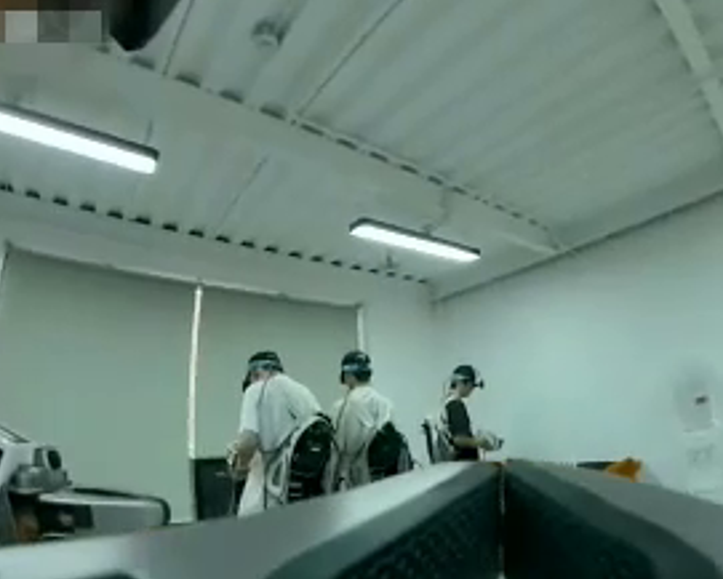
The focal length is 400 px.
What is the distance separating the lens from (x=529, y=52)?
1.575 meters

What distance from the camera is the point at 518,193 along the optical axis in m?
2.787

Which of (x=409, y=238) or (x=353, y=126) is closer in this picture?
(x=353, y=126)

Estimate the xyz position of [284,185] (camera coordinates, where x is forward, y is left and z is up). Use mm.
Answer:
(2886, 560, 718)

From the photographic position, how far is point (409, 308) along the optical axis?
15.695 ft

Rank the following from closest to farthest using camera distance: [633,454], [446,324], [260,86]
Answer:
[260,86]
[633,454]
[446,324]

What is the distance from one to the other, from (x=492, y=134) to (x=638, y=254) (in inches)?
71.76

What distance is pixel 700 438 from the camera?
2.025 metres

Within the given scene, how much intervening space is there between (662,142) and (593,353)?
191.0cm

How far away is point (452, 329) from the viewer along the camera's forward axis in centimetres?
463.9

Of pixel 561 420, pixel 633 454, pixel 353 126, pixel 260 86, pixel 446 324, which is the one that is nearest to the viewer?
pixel 260 86

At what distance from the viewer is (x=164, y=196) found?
9.975 ft

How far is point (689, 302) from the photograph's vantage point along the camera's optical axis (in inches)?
94.34

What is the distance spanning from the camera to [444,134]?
7.297ft

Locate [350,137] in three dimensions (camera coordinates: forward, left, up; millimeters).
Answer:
(2309, 91, 877)

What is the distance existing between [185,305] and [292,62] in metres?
2.659

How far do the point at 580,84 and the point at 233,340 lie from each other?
3557 mm

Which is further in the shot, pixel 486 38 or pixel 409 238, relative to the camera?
pixel 409 238

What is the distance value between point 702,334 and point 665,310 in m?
0.371

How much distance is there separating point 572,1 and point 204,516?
12.195ft

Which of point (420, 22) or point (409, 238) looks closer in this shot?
point (420, 22)

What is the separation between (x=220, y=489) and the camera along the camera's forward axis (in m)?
2.784

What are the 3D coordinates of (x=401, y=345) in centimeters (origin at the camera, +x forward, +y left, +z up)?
(464.4, -44.1, -64.5)
